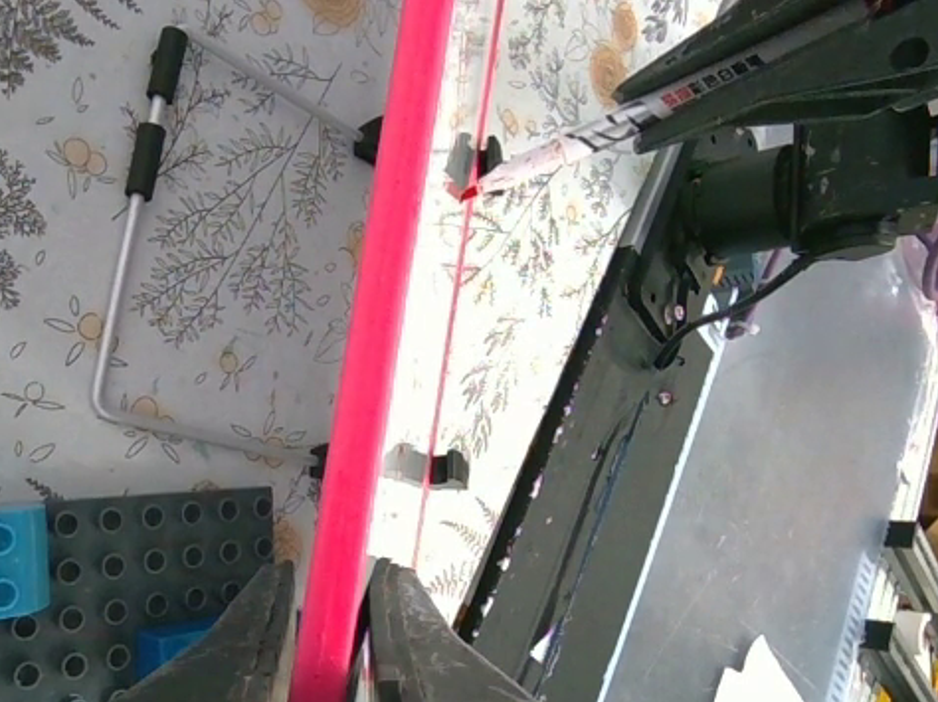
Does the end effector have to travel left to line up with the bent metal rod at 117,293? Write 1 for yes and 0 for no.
1
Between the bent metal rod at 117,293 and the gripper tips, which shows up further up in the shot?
The bent metal rod at 117,293.
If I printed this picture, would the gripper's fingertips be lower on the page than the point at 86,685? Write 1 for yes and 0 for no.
0.
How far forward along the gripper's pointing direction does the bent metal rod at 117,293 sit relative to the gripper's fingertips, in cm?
About 16.7 centimeters.
